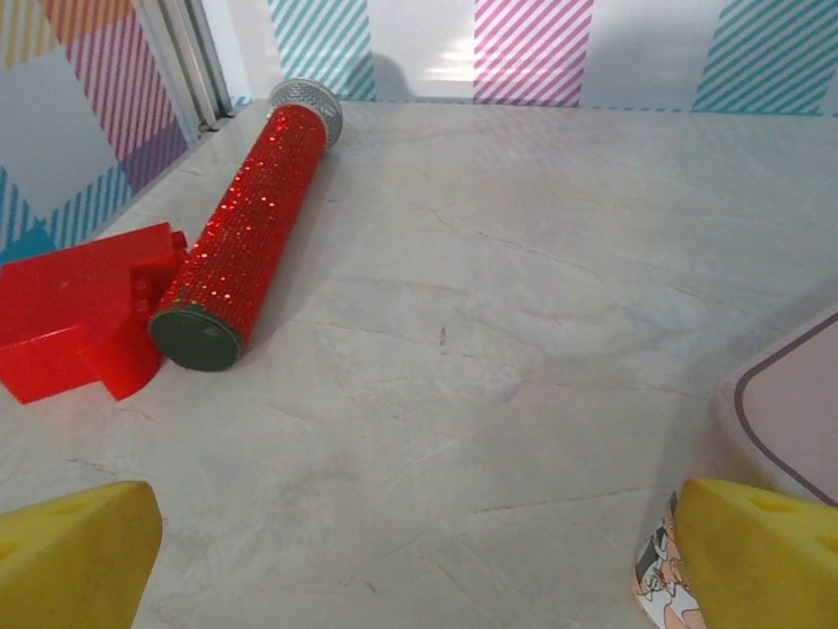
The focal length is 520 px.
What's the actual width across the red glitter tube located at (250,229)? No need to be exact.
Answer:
36 millimeters
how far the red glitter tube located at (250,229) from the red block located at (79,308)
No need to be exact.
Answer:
78 millimeters
